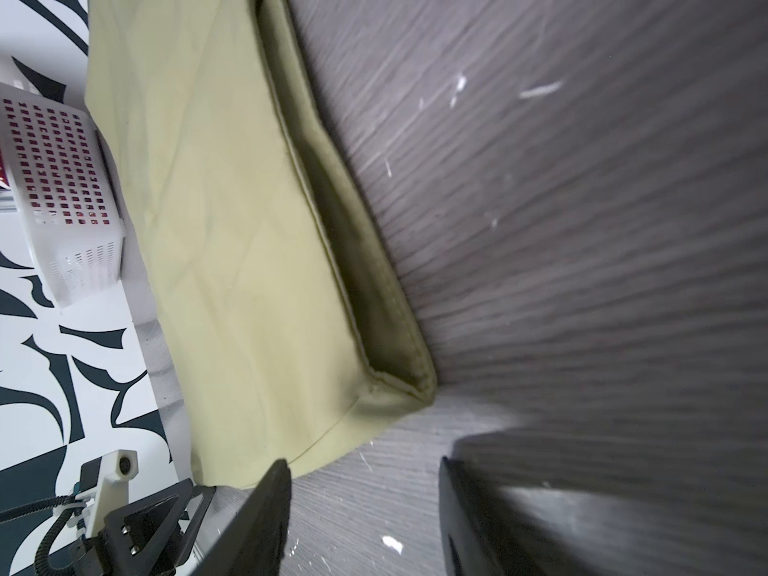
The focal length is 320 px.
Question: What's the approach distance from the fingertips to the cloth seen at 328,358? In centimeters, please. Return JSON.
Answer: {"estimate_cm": 3.0}

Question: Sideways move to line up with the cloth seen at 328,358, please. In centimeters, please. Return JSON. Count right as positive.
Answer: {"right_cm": -1.2}

